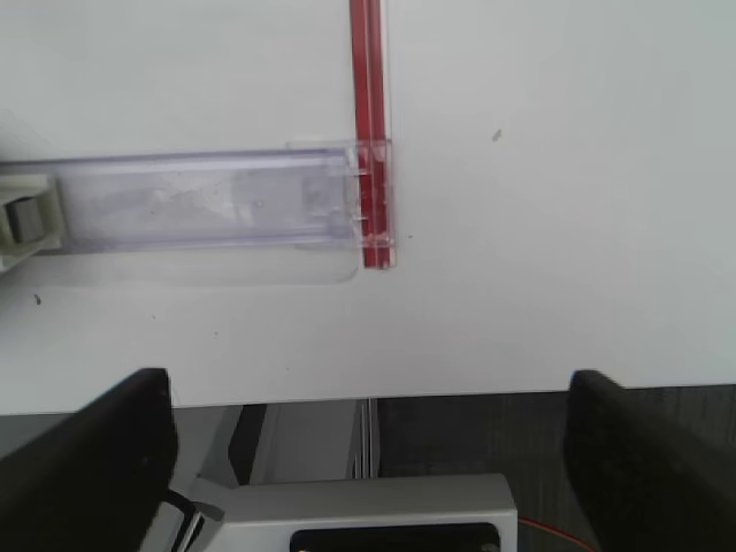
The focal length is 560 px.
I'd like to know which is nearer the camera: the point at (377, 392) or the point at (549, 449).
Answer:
the point at (377, 392)
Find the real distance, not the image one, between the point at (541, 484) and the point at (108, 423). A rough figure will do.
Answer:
1162 mm
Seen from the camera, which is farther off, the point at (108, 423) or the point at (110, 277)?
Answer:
the point at (110, 277)
